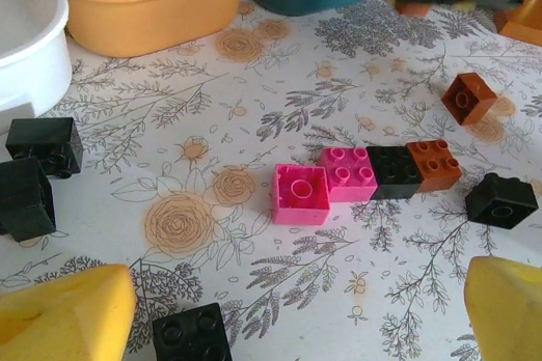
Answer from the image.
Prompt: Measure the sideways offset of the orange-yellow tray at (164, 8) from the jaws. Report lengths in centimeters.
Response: My estimate is 9.3 centimeters left.

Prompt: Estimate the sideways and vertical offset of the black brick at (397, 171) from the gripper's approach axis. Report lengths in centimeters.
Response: The gripper should go 6.8 centimeters right and 6.9 centimeters down.

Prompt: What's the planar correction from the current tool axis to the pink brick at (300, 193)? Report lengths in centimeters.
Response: To center the pink brick at (300, 193) on the tool axis, the gripper moves 0.3 centimeters right and 6.9 centimeters down.

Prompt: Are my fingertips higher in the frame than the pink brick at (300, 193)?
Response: No.

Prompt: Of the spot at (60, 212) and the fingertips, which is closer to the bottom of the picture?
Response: The fingertips are closer to the bottom edge than the spot at (60, 212).

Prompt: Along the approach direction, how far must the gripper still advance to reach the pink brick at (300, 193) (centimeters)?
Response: 13.7 centimeters along the approach axis.

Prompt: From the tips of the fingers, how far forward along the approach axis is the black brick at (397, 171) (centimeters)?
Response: Still 16.2 centimeters.

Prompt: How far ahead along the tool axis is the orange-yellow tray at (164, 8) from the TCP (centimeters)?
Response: 22.8 centimeters from the fingertips.

